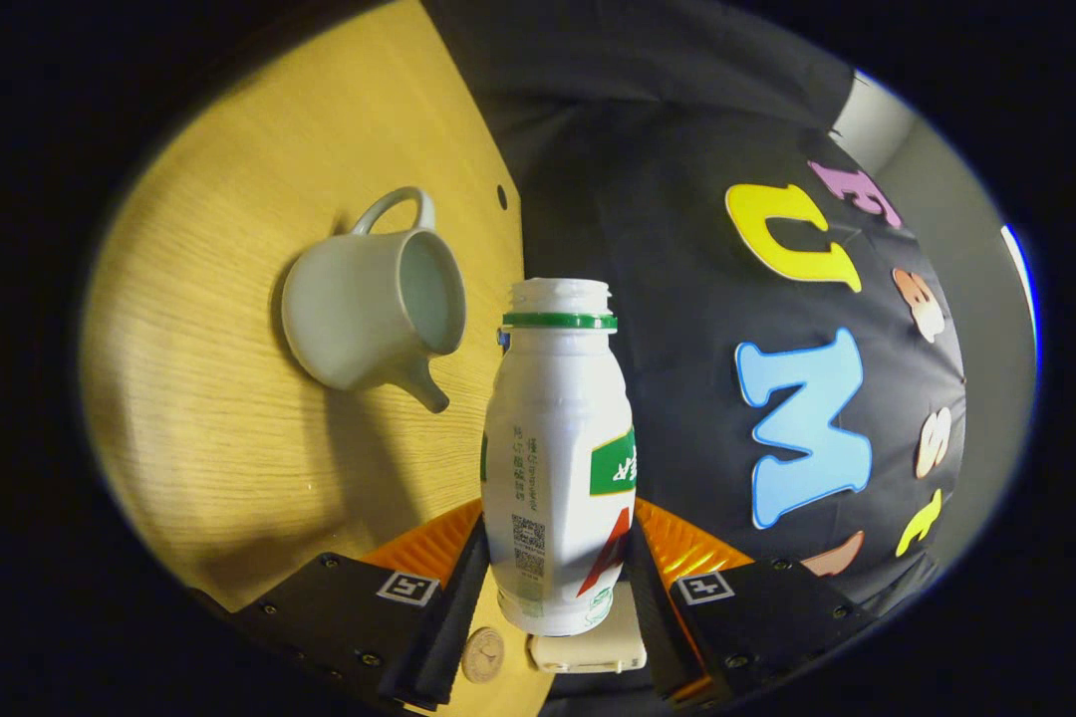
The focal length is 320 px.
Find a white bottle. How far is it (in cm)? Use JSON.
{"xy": [559, 438], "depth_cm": 8.3}
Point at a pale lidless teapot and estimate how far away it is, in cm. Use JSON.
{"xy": [365, 299], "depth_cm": 11.7}
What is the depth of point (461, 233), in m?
0.380
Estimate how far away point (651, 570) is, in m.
0.076
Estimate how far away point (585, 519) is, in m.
0.086
